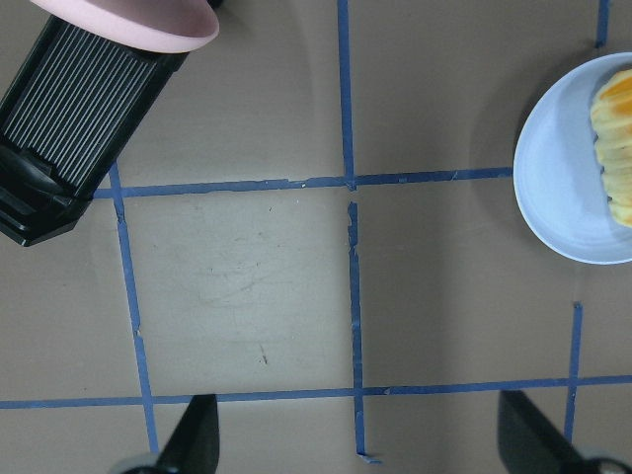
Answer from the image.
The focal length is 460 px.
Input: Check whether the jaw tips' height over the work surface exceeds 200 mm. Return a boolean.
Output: True
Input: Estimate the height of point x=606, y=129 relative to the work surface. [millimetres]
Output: Its height is 29 mm.
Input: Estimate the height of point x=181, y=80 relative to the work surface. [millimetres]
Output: Its height is 0 mm.
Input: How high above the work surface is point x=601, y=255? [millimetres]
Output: It's 17 mm up.
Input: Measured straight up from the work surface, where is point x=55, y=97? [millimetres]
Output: Its height is 30 mm.
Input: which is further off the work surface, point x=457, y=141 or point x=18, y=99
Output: Point x=18, y=99 is higher.
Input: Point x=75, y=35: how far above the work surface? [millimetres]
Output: Its height is 30 mm.
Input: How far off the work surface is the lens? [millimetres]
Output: It's 466 mm up.
